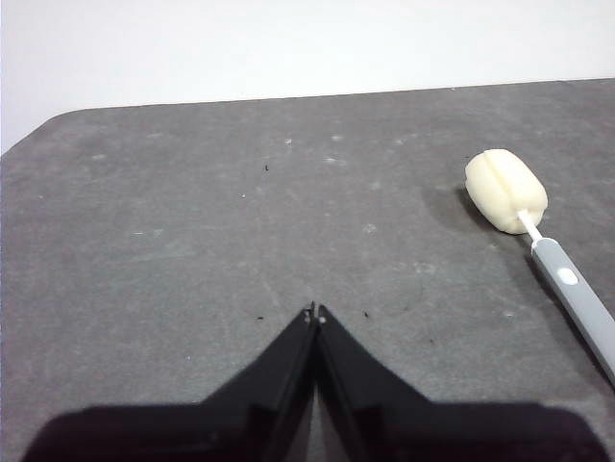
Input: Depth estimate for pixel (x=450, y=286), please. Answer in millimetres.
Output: 319 mm
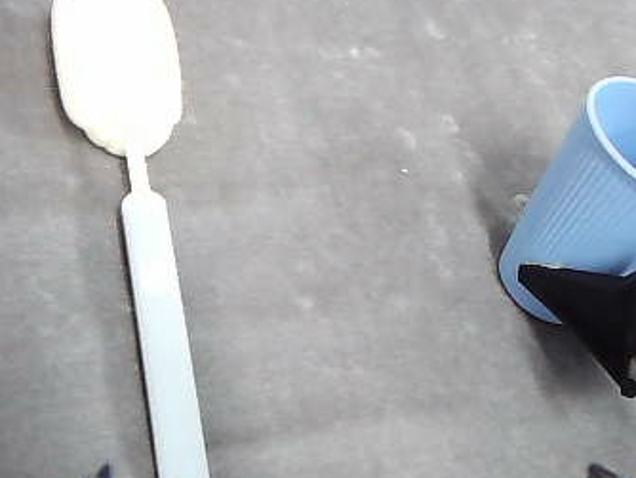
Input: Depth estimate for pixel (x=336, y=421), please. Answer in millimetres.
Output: 367 mm
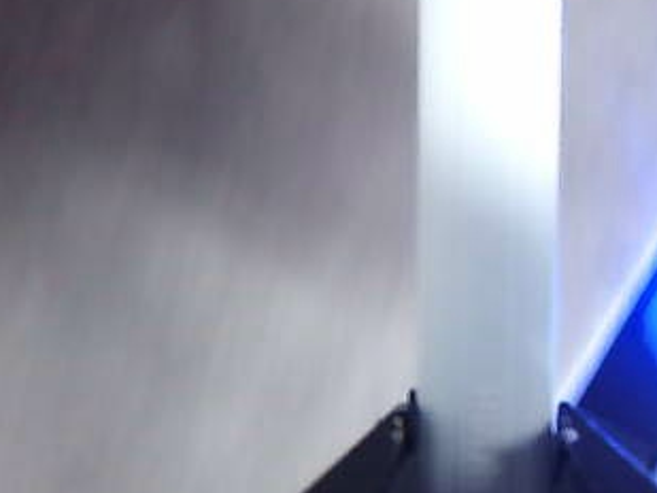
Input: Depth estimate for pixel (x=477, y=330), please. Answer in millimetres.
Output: 111 mm
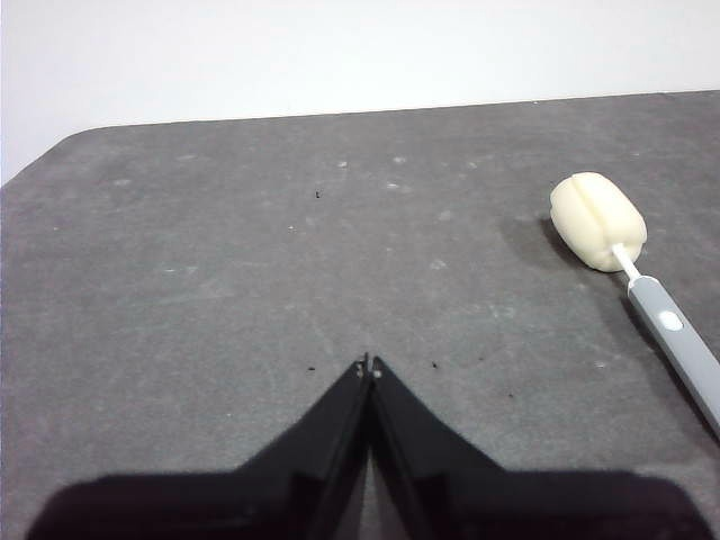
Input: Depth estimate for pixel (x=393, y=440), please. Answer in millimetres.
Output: 89 mm
